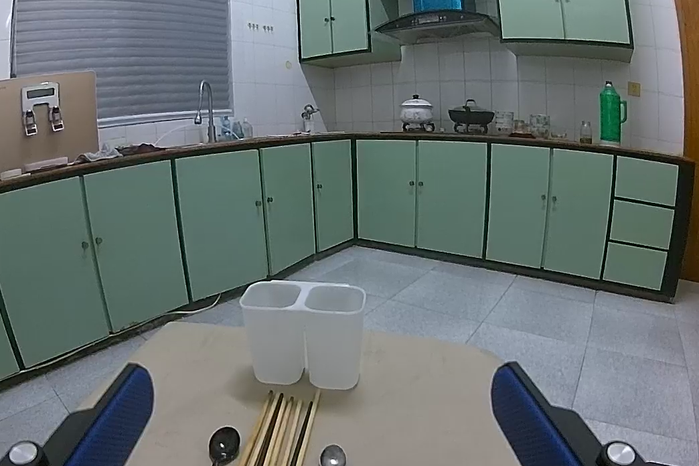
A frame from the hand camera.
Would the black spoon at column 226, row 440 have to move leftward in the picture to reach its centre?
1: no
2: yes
1
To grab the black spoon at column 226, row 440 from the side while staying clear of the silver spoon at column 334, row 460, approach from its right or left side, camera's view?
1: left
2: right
1
